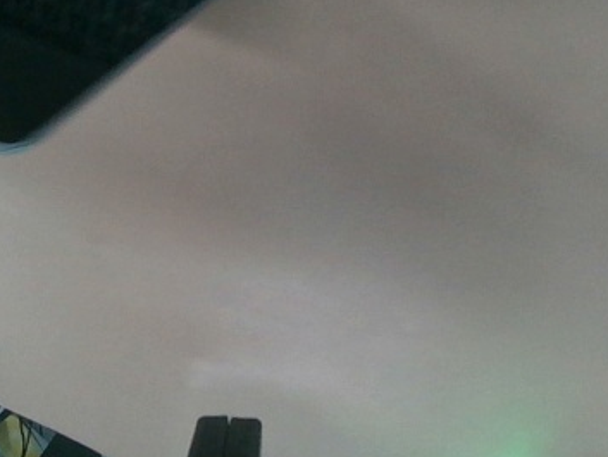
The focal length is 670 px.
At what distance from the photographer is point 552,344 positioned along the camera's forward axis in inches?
16.39

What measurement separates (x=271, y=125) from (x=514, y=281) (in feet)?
0.555

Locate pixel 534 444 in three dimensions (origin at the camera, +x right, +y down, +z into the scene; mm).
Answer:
(161, 151, 475)

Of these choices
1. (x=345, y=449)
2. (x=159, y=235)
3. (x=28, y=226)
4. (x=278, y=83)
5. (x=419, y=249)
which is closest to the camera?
(x=278, y=83)

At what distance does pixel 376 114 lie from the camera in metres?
0.358

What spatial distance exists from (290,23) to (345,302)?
190 mm

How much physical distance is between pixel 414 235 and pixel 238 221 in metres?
0.113

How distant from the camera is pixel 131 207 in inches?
17.85

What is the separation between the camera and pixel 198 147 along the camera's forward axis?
1.330ft

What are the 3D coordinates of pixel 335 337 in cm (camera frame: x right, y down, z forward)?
(2.1, 7.6, 47.0)

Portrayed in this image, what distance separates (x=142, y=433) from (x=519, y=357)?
0.367m

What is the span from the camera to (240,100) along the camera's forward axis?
1.239 feet

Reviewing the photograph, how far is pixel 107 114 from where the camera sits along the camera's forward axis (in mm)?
412

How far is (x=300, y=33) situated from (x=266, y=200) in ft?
0.370

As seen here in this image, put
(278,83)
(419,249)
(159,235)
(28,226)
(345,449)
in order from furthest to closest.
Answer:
1. (345,449)
2. (28,226)
3. (159,235)
4. (419,249)
5. (278,83)

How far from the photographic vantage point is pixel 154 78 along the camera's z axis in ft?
1.265

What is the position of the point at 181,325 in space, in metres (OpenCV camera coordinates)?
(-0.095, 0.074, 0.513)

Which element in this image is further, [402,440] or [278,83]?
[402,440]

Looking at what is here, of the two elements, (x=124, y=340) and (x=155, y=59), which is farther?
(x=124, y=340)

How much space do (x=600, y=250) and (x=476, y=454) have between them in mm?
205

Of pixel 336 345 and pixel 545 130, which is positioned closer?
pixel 545 130

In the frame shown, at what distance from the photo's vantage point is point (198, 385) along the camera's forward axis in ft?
1.813

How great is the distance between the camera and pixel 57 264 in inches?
20.27
